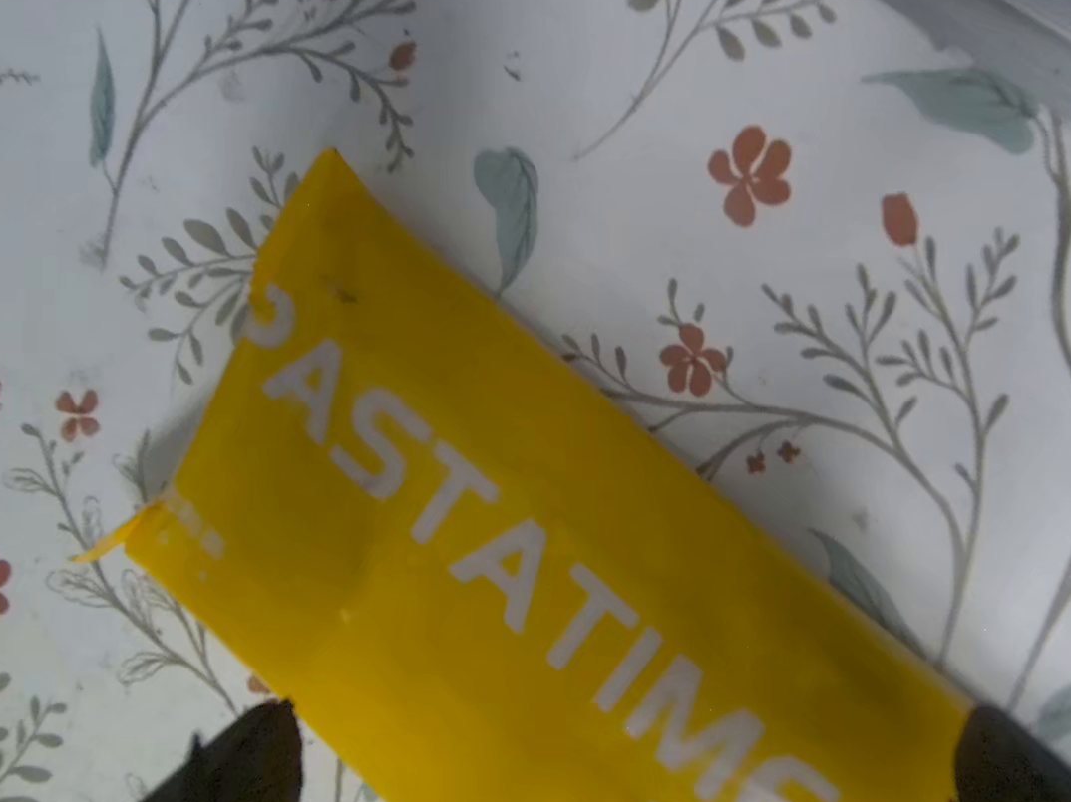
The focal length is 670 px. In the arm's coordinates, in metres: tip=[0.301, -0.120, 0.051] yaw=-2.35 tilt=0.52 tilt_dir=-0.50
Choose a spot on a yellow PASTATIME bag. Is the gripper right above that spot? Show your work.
Yellow PASTATIME bag: at (658, 739)
Going straight down, the gripper lands at: (634, 697)
Gap right in the image ≈ 0.003 m
Gap up in the image ≈ -0.006 m
Image right, in the arm's axes = (cos(yaw), sin(yaw)) = (cos(-2.35), sin(-2.35)) = (-0.703, -0.711)
Image up, in the arm's axes = (-sin(yaw), cos(yaw)) = (0.711, -0.703)
Move = gap right × image right + gap up × image up = 0.003 × (-0.703, -0.711) + (-0.006) × (0.711, -0.703) = (-0.006, 0.002) m
New position = tip + move = (0.301, -0.120) + (-0.006, 0.002) = (0.295, -0.118) m
Distance to move = √((-0.006)² + 0.002²) = 0.006 m
Lined up (within 0.02 m)? 0.006 < 0.02, so yes
